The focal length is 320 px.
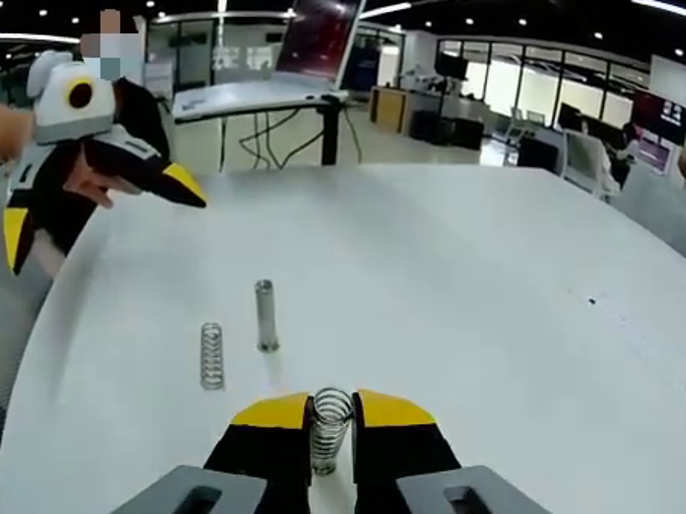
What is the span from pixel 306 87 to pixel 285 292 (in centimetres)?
38.3

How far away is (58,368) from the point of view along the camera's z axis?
0.540 feet

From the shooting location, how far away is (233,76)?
15.164 feet

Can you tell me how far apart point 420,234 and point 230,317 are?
0.26 metres

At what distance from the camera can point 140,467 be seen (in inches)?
5.07

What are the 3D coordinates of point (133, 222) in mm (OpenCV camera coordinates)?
(-282, -46, 367)

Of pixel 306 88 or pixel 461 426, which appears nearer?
pixel 461 426

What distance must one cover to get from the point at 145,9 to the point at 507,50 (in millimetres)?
6540

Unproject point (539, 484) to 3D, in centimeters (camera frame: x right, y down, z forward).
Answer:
(12.8, 14.5, 13.8)

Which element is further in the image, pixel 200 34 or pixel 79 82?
pixel 200 34

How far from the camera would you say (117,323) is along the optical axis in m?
0.22

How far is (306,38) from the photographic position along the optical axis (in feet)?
1.70

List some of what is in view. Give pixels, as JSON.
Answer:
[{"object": "coiled steel spring", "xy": [332, 431]}]

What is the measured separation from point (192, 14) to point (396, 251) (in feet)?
19.65

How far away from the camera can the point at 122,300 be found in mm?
244

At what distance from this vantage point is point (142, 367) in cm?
19.0

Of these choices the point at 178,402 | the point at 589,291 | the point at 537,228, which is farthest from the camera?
the point at 537,228

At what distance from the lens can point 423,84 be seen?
15.554 ft
